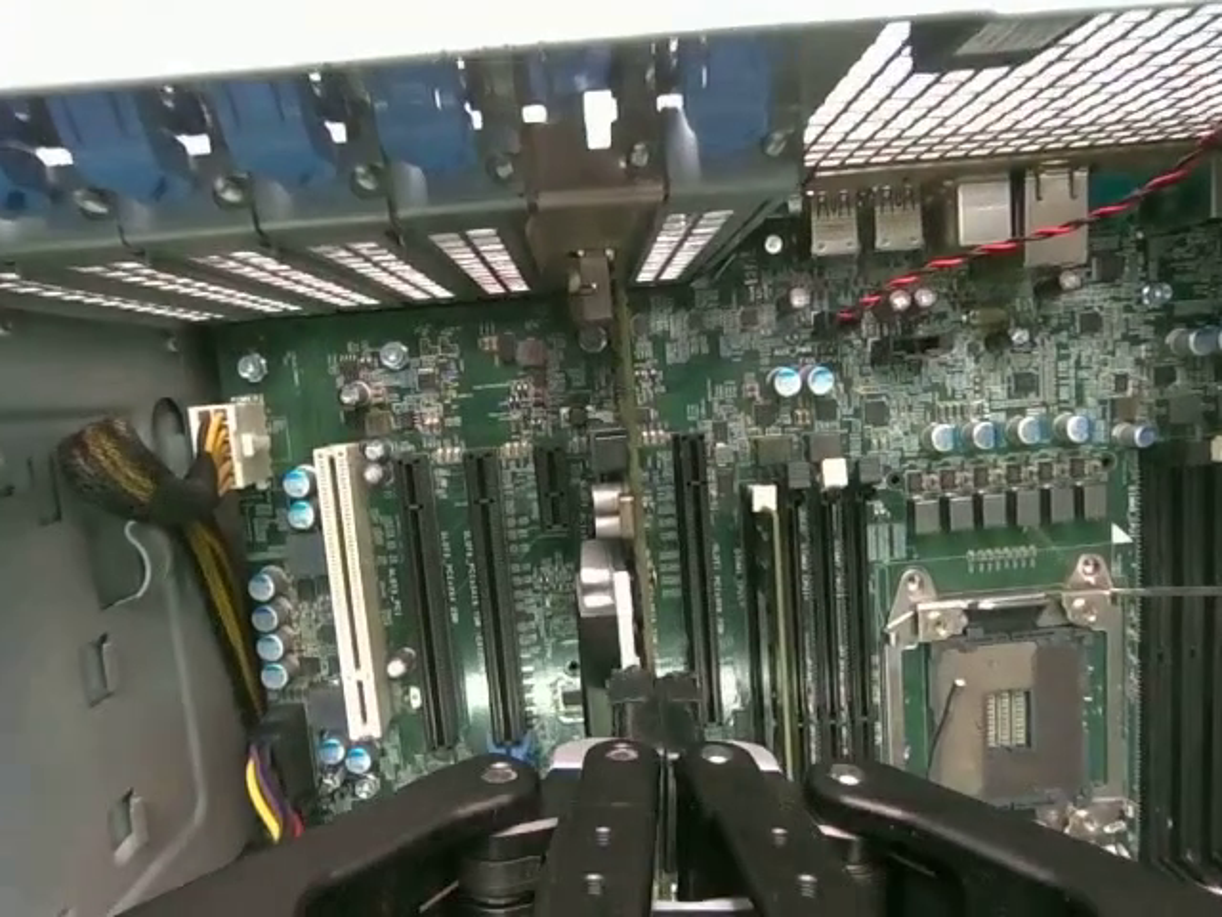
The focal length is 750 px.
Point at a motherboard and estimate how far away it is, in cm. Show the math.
Position in the image: (860, 516)
Opposite edges: (248, 548), (1141, 521)
Span in pixels = sqrt((1141 - 248)^2 + (548 - 521)^2) = 893 px
Physical span: about 27.5 cm
Distance from the camera = focal length * physical span / span in pixels = 750 * 27.5 / 893 = 23.1 cm
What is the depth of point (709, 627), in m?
0.23
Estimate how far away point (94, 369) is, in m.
0.18
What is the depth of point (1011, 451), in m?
0.23
